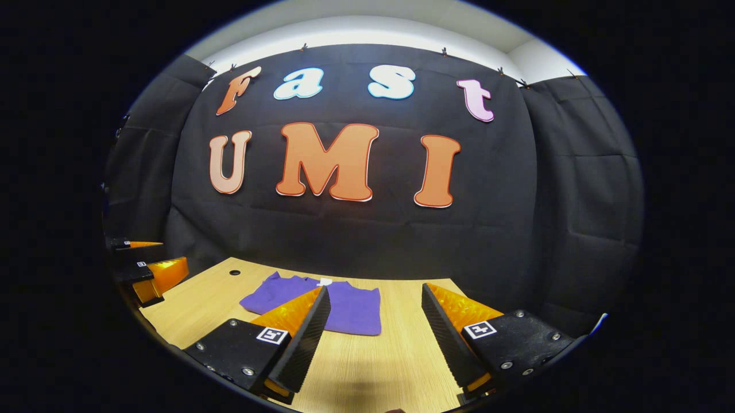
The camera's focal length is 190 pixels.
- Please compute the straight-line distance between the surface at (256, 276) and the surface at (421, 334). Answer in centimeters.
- 67.4 centimeters
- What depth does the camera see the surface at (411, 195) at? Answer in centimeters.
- 67.0 centimeters
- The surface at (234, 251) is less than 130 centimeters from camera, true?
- yes
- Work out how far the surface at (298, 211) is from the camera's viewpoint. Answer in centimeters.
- 66.8 centimeters
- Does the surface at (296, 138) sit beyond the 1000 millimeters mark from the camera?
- no
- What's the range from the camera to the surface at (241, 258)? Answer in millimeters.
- 734 millimeters
